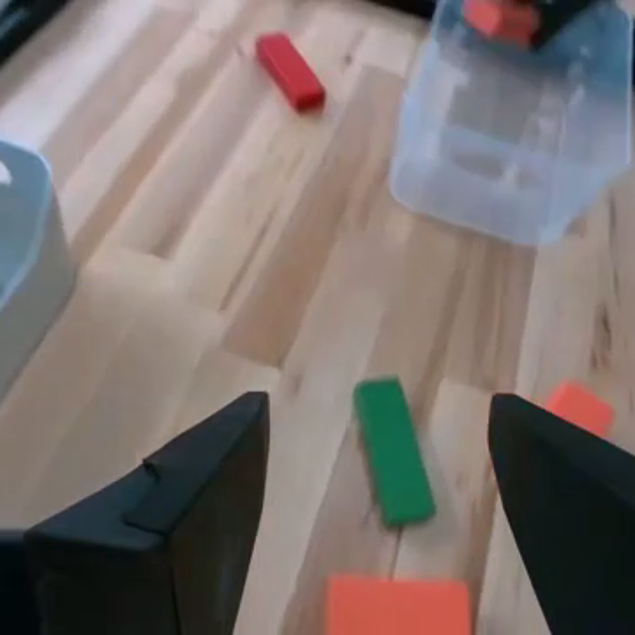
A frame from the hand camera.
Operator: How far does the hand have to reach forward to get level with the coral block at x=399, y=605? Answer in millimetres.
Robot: 91
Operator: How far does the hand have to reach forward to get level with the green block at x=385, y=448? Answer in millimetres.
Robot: 157
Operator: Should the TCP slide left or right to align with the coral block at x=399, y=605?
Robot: right
